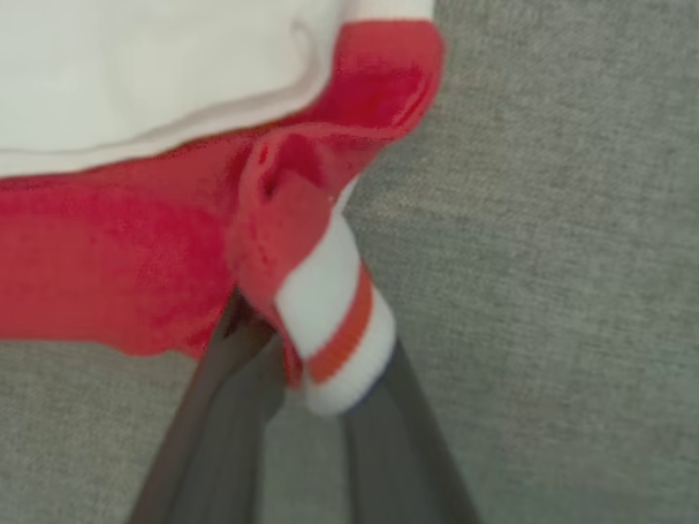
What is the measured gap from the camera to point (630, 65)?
116mm

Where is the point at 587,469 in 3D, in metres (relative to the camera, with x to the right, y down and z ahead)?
(0.047, 0.041, 0.125)

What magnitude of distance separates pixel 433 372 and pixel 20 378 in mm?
86

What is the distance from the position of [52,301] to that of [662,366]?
12.2 cm

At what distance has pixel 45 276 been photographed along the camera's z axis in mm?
108

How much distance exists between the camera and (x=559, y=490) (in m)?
0.125

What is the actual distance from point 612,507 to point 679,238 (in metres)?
0.056

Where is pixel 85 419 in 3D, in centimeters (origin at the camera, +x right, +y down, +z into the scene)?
(-5.6, 3.4, 11.8)

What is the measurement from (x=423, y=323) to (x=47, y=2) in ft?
0.311

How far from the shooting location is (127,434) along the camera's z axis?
11.9cm

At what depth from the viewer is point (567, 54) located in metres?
0.115

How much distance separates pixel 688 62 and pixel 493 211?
0.049 m

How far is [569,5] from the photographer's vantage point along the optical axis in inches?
4.49

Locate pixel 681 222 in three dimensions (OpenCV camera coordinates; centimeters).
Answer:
(6.5, -0.8, 12.0)

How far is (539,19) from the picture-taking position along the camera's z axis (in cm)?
11.4

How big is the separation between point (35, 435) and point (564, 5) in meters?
0.141

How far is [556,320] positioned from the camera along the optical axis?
0.120m

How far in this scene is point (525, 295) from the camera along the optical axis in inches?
4.69
